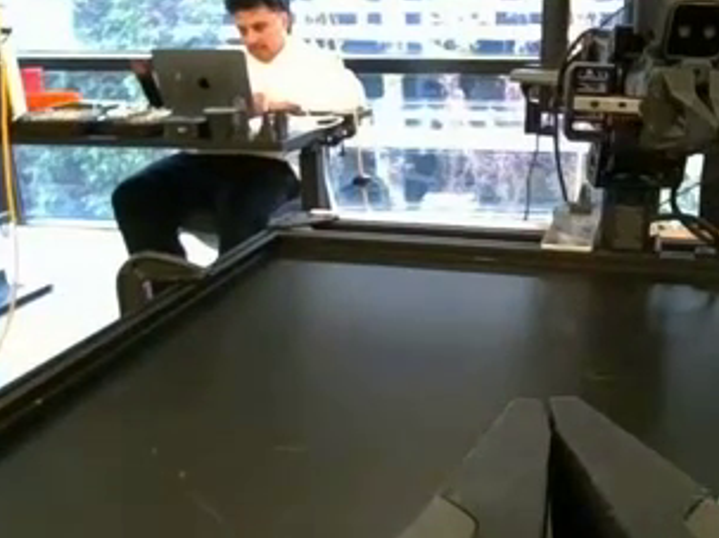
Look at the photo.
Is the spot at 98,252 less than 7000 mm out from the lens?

Yes.

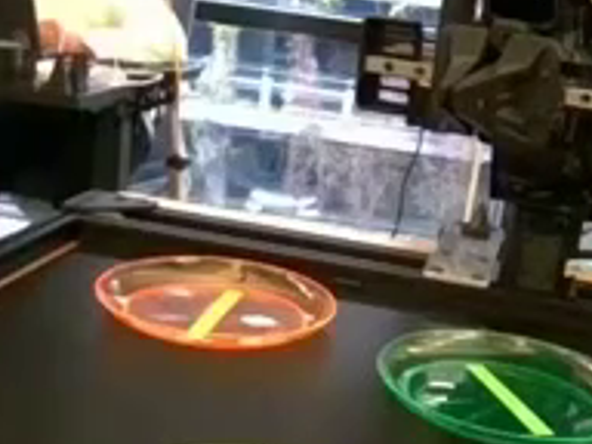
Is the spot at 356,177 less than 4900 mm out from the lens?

Yes.

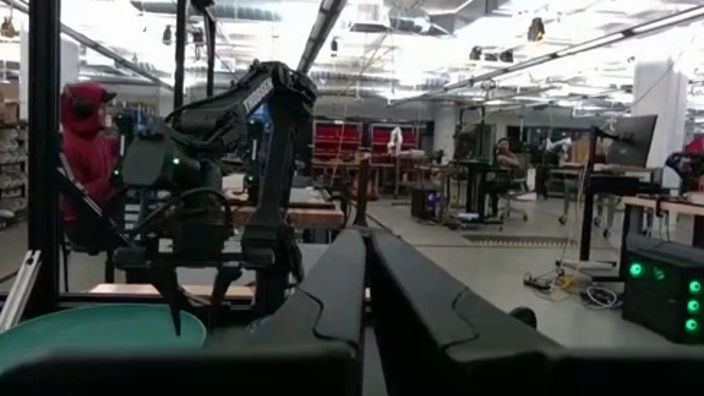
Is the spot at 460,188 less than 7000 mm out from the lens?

Yes.

